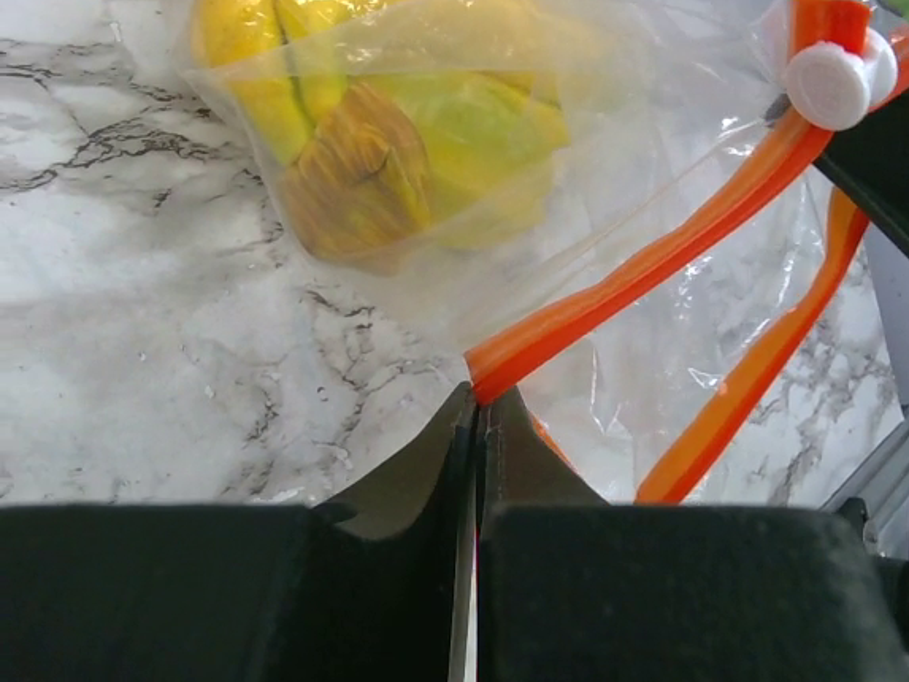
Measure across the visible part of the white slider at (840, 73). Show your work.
Real span ~ 1.6 cm
Edge pixels: (830, 44), (857, 122)
Span in pixels = sqrt((857 - 830)**2 + (122 - 44)**2) = 83 px
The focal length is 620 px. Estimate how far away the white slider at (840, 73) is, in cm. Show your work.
Depth = focal length * real span / span in pixels = 620 * 1.6 / 83 = 12.0 cm
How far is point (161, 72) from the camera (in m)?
0.21
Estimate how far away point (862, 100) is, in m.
0.12
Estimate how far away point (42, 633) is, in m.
0.03
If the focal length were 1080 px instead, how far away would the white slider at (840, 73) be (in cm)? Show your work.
Depth = focal length * real span / span in pixels = 1080 * 1.6 / 83 = 20.8 cm
